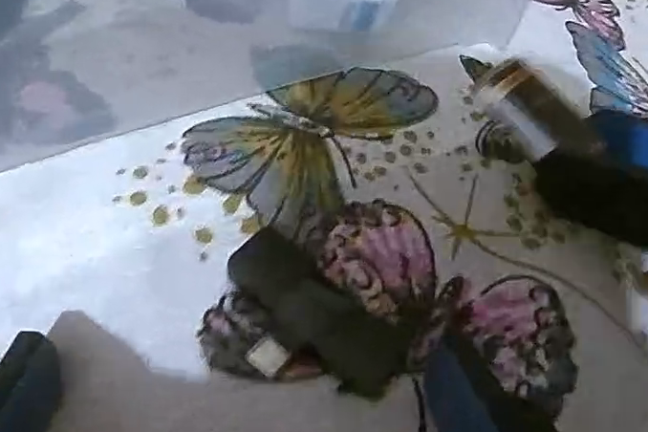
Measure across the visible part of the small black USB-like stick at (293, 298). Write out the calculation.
Physical size ≈ 4.6 cm
Edges: (232, 255), (401, 374)
Size in the image = √((401 − 232)² + (374 − 255)²) = 207 px
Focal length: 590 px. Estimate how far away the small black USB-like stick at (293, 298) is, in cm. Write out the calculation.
Depth = focal length × physical size ÷ size in the image = 590 × 4.6 ÷ 207 = 13.1 cm
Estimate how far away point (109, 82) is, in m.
0.133
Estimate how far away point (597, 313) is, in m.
0.131
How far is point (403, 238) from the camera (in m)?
0.141
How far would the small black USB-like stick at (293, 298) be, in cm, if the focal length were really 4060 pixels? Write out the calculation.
Depth = focal length × physical size ÷ size in the image = 4060 × 4.6 ÷ 207 = 90.2 cm
